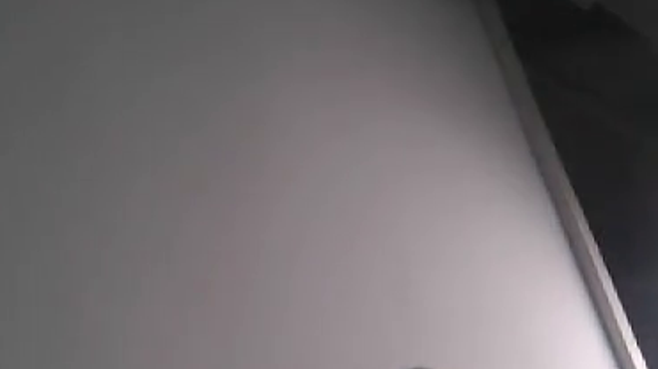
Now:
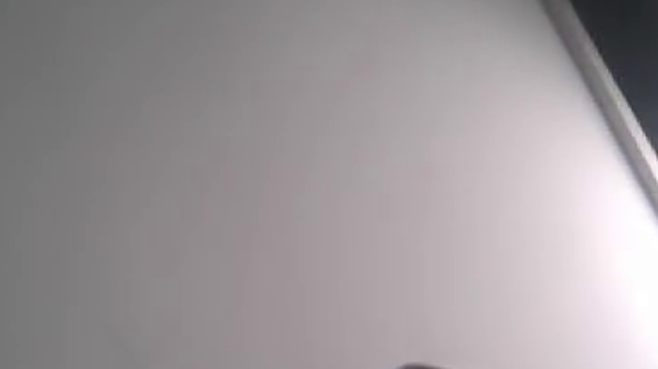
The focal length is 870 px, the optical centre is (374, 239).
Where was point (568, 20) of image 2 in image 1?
[557, 175]
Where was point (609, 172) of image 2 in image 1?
[581, 325]
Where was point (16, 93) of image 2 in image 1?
[27, 151]
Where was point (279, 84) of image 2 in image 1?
[279, 186]
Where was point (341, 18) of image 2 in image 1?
[346, 136]
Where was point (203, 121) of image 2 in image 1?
[201, 208]
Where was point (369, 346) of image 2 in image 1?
out of view
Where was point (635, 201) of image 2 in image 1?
[604, 357]
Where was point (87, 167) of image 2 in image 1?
[81, 233]
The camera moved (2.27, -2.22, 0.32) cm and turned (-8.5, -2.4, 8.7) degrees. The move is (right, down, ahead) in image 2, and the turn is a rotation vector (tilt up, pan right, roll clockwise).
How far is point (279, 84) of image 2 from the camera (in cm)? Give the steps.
Match in image 1: (279, 186)
Lens distortion: small
With the camera's turn undone = (279, 186) rotated by (8.5, 2.4, -8.7) degrees = (297, 68)
Shift in x = 297 − 279 = 18 px
Pixels from centre = 297 − 374 = -77 px
Depth = (focal length × move right − pixels from centre × move ahead) ÷ shift = (870 × 2.27 − (-77) × 0.32) ÷ 18 = (1974.9 − (-24.64)) ÷ 18 = 1999.54 ÷ 18 = 111.1 cm
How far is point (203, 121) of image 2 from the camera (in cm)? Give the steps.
Match in image 1: (201, 208)
Lens distortion: small
With the camera's turn undone = (201, 208) rotated by (8.5, 2.4, -8.7) degrees = (224, 103)
Shift in x = 224 − 203 = 21 px
Pixels from centre = 224 − 374 = -150 px
Depth = (focal length × move right − pixels from centre × move ahead) ÷ shift = (870 × 2.27 − (-150) × 0.32) ÷ 21 = (1974.9 − (-48)) ÷ 21 = 2022.9 ÷ 21 = 96.3 cm
